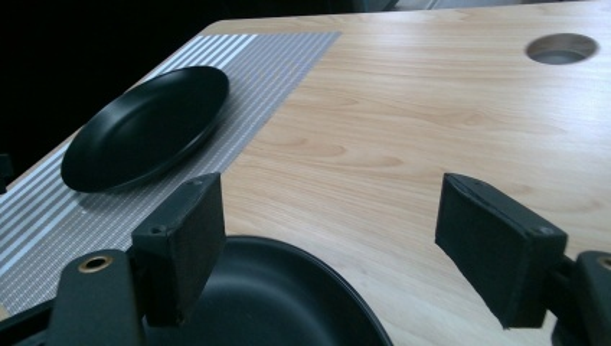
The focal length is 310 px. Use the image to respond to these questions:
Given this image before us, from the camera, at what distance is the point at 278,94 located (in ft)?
1.17

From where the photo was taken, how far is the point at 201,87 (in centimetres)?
39.5

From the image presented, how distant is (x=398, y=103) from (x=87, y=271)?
270mm

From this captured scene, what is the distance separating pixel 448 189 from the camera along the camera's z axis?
90mm

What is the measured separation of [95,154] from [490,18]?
469 millimetres

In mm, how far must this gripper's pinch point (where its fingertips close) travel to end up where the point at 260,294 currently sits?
97

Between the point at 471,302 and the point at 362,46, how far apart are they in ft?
0.97

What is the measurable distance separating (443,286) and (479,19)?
290 millimetres

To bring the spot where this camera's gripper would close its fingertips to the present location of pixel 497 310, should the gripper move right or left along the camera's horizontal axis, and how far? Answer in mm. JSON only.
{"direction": "right", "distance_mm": 38}

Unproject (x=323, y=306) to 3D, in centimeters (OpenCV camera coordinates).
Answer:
(1.0, 6.8, 16.1)

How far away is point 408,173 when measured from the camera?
0.23 metres

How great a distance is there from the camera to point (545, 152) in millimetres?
207

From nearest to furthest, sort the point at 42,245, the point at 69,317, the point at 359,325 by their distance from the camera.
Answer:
1. the point at 69,317
2. the point at 359,325
3. the point at 42,245

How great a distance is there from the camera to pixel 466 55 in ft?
0.97

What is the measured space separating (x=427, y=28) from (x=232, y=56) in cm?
26.8

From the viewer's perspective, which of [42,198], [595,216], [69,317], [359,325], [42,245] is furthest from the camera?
[42,198]

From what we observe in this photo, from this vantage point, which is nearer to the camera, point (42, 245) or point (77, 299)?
point (77, 299)

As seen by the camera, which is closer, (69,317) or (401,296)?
(69,317)

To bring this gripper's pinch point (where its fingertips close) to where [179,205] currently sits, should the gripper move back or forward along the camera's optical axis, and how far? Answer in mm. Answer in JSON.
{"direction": "back", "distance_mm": 35}

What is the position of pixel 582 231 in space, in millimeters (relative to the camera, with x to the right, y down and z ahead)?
(154, 32, 171)

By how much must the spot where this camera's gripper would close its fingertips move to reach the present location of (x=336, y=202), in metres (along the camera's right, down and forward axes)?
(0.015, 0.013, 0.122)

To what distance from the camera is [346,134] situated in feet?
0.91

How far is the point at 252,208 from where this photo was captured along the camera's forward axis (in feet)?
0.85

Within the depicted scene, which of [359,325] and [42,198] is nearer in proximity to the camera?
[359,325]

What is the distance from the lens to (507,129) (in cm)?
22.8

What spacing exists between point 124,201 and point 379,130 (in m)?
0.27

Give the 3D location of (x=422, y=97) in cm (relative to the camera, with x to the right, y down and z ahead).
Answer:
(10.6, -6.8, 27.8)
